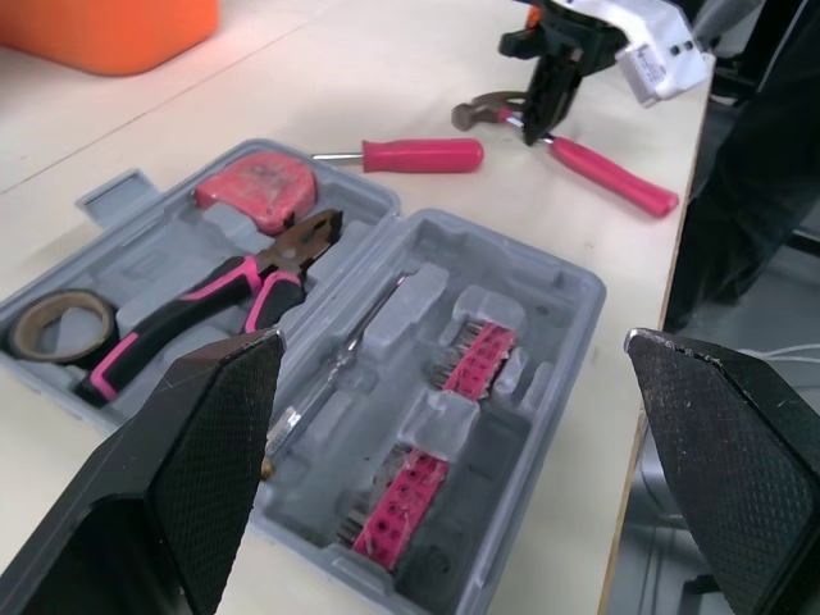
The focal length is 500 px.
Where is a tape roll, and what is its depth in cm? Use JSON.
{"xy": [41, 313], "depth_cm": 22.9}
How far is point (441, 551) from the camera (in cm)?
19.1
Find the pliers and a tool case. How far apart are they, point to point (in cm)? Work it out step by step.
Pliers: pixel (269, 274), depth ≈ 26.4 cm
Tool case: pixel (160, 244), depth ≈ 27.2 cm
Gap across the image ≈ 6.5 cm
Depth gap = 27.2 − 26.4 = 0.8 cm
Straight-line distance = √(gap across the image² + depth gap²) = √(6.5² + 0.8²) = 6.5 cm
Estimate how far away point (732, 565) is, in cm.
6.9
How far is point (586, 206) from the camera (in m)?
0.354
